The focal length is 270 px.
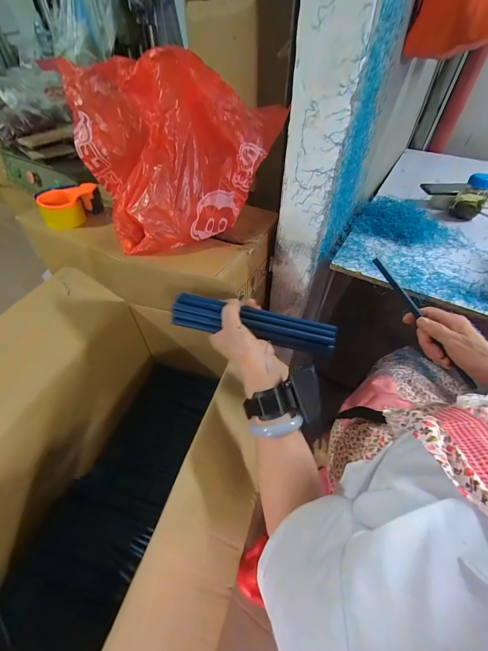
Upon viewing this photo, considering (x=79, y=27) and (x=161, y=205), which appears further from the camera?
(x=79, y=27)

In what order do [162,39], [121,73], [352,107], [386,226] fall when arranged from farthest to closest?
[162,39] > [386,226] > [121,73] > [352,107]

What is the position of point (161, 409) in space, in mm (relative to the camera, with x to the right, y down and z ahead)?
(-200, 204, 654)

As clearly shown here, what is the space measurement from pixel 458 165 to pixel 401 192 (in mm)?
272

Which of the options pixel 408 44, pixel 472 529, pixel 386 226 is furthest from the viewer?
pixel 386 226

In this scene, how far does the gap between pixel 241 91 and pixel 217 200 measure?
0.456m

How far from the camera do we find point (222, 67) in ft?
2.475

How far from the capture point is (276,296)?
0.795 m

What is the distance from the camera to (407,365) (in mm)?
621

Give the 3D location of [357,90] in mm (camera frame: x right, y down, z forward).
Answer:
(183, -379, 434)

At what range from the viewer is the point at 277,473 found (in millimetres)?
344

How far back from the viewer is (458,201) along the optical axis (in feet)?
2.653

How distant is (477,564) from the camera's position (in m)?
0.115

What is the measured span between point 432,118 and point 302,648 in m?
1.707

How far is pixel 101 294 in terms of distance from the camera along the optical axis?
531 millimetres

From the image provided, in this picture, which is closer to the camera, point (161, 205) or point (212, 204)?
point (161, 205)

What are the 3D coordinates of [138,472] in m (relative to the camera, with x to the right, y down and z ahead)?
(-0.223, 0.312, 0.569)

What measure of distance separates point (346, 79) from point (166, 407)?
0.722 m

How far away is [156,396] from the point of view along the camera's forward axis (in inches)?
26.53

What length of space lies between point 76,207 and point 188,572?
73.0 cm

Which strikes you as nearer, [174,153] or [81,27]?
[174,153]

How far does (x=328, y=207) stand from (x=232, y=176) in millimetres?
215

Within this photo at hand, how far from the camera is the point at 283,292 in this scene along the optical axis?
2.515 ft
